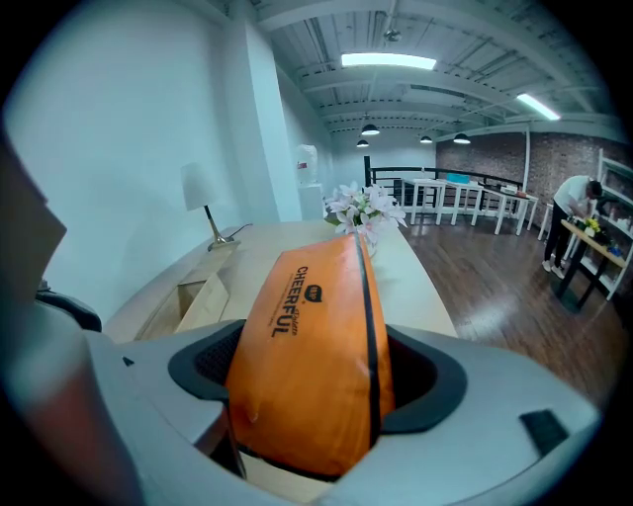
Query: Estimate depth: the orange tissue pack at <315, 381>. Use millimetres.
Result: Approx. 58mm
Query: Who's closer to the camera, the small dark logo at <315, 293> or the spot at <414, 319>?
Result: The small dark logo at <315, 293>
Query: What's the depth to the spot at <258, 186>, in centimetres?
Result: Approx. 104.9cm
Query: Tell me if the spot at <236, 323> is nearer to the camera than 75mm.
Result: Nope
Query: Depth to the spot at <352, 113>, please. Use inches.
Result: Approx. 129.5in
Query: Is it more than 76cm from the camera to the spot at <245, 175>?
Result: Yep
